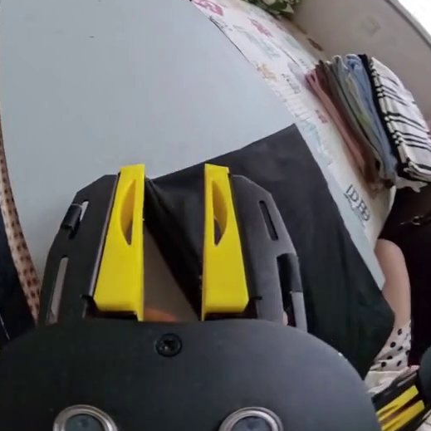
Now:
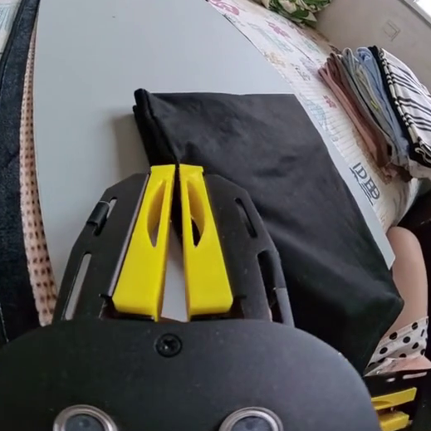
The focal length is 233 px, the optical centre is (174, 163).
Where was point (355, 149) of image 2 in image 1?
[346, 168]
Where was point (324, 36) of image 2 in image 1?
[301, 29]
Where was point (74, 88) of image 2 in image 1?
[60, 167]
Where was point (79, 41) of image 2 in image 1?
[53, 83]
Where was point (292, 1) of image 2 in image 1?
out of view
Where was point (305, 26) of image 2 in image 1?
[283, 19]
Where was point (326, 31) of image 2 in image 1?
[304, 23]
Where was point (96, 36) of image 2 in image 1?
[74, 70]
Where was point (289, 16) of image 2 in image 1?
[267, 8]
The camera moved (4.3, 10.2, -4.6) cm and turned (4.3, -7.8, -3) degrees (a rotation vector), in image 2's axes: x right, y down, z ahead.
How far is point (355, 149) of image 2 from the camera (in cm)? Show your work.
Match in image 1: (346, 168)
Lens distortion: too large to triangulate
Depth by eye ~ 45.8 cm
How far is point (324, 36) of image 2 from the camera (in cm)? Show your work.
Match in image 1: (301, 29)
Lens distortion: too large to triangulate
Depth by eye ~ 127.2 cm
